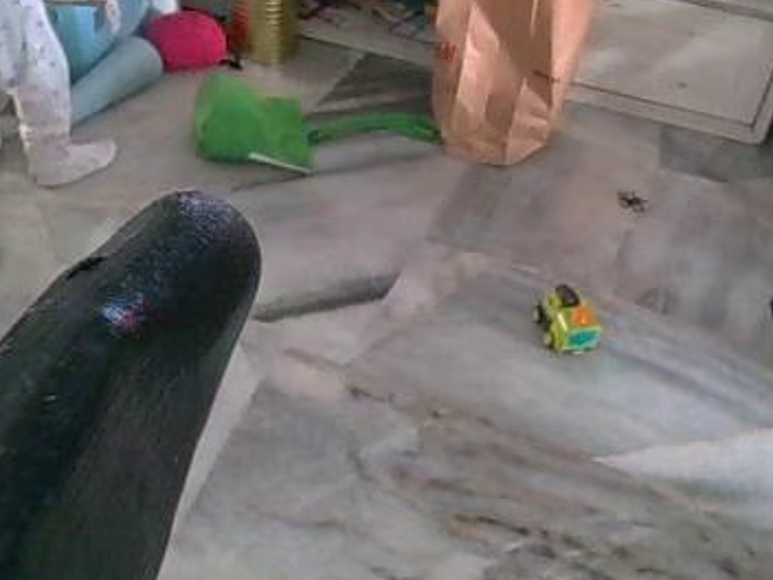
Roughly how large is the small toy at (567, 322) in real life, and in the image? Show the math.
Real size ≈ 9.0 cm
Opposite edges: (554, 289), (580, 352)
Apparent size = √((580 − 554)² + (352 − 289)²) = 68 px
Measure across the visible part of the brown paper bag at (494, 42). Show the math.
Real size ≈ 24.5 cm
Opposite edges: (437, 33), (580, 56)
Apparent size = √((580 − 437)² + (56 − 33)²) = 145 px
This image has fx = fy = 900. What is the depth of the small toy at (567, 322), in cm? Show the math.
Depth = focal length × real size / apparent size = 900 × 9.0 / 68 = 119.1 cm
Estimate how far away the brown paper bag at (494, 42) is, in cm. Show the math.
Depth = focal length × real size / apparent size = 900 × 24.5 / 145 = 152.1 cm
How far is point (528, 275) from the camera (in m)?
1.326
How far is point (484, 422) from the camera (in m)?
1.093
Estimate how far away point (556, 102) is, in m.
1.528
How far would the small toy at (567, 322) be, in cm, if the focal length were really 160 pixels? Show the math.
Depth = focal length × real size / apparent size = 160 × 9.0 / 68 = 21.2 cm
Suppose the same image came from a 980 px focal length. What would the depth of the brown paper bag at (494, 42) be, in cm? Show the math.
Depth = focal length × real size / apparent size = 980 × 24.5 / 145 = 165.6 cm
